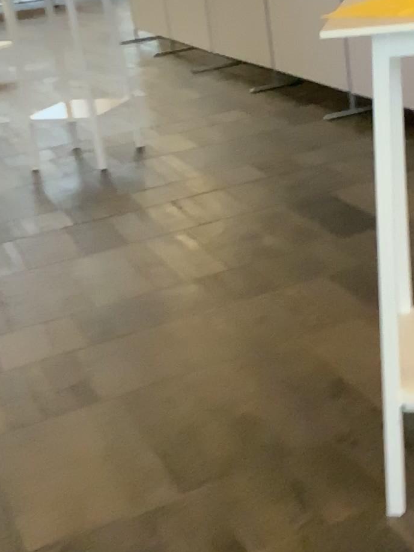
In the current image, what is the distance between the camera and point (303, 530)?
2.34 m

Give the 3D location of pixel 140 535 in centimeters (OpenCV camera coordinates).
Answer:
(-15, 62, 242)

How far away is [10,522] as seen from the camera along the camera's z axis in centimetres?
256

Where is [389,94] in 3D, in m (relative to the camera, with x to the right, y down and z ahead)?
(0.46, -0.46, 2.37)

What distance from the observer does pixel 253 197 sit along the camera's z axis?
15.4 ft

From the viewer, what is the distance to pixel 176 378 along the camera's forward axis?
10.3 feet

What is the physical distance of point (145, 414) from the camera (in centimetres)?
295

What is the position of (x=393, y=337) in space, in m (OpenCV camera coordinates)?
(0.43, 0.14, 2.23)

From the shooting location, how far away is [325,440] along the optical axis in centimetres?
267

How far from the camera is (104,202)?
493cm

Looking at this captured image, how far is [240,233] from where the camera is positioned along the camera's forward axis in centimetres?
428

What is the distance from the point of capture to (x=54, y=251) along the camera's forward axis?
439 centimetres
